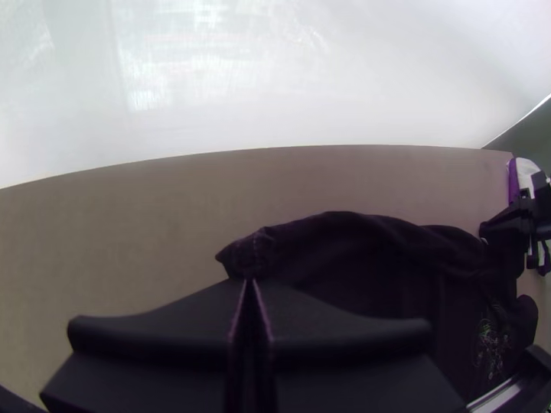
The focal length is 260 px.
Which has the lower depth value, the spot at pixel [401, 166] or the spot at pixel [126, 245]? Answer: The nearer one is the spot at pixel [126, 245].
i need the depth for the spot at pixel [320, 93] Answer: I'd say 0.390 meters.
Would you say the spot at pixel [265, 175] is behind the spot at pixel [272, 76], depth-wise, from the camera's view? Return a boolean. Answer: False
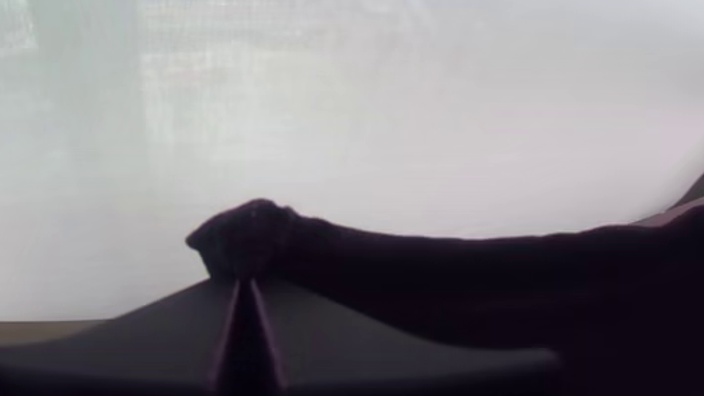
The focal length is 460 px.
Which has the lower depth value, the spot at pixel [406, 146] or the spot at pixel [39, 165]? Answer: The nearer one is the spot at pixel [39, 165].
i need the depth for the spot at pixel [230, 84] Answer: I'd say 0.311 meters.
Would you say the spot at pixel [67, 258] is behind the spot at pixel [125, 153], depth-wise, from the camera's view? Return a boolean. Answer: True
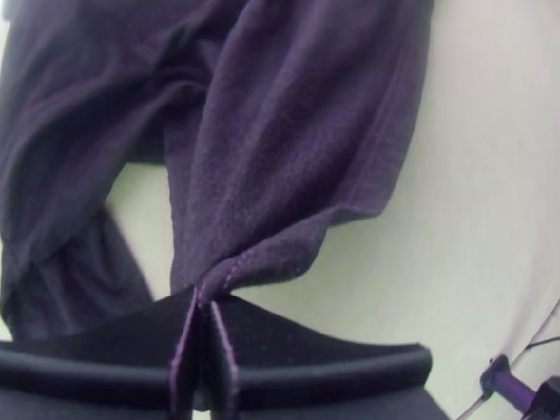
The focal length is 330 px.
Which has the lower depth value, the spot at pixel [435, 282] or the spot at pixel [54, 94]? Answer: The nearer one is the spot at pixel [54, 94].
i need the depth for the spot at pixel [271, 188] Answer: I'd say 0.205 meters.
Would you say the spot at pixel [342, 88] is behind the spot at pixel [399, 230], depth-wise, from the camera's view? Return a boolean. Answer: False
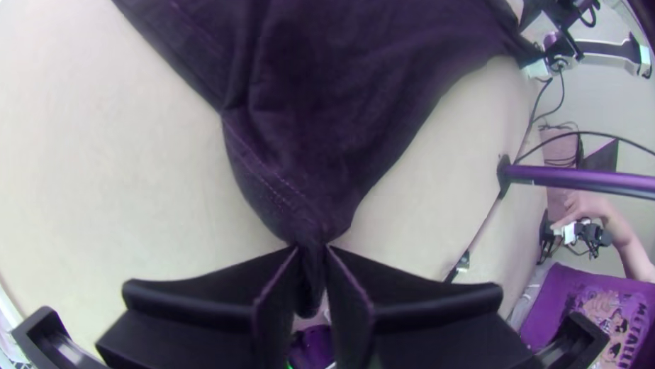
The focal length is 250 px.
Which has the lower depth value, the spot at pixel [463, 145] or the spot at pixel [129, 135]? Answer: The nearer one is the spot at pixel [129, 135].
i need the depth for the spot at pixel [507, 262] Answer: I'd say 0.350 meters.
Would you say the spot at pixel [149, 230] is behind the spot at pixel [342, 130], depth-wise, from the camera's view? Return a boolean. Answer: False
